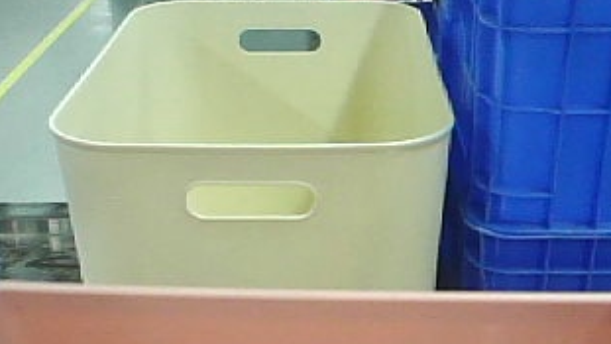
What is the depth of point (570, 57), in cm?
56.6
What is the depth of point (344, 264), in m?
0.602
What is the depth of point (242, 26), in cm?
88.9
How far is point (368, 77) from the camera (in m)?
0.906
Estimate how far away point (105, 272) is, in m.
0.607
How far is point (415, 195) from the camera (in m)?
0.587
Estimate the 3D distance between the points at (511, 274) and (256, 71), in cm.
38.3
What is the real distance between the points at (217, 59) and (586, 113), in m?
0.426
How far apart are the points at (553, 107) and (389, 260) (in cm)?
13.5
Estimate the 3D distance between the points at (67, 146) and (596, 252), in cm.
33.6
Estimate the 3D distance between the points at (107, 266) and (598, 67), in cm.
32.2
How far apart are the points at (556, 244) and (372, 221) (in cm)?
12.4
